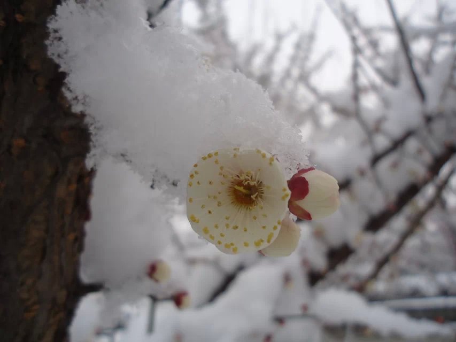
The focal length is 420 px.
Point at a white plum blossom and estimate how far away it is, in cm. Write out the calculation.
Position in the image: (238, 199)
Opposite edges: (234, 147), (240, 252)
Size in the image = √((240 - 234)² + (252 - 147)²) = 105 px
True size ≈ 2.3 cm
Depth = focal length · true size / size in the image = 420 · 2.3 / 105 = 9.2 cm
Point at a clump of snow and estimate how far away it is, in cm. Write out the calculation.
Position in the image: (123, 226)
Opposite edges: (116, 286), (129, 167)
Size in the image = √((129 - 116)² + (286 - 167)²) = 120 px
True size ≈ 3.5 cm
Depth = focal length · true size / size in the image = 420 · 3.5 / 120 = 12.2 cm
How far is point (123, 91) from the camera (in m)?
0.098
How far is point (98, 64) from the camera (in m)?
0.097
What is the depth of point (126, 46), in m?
0.097
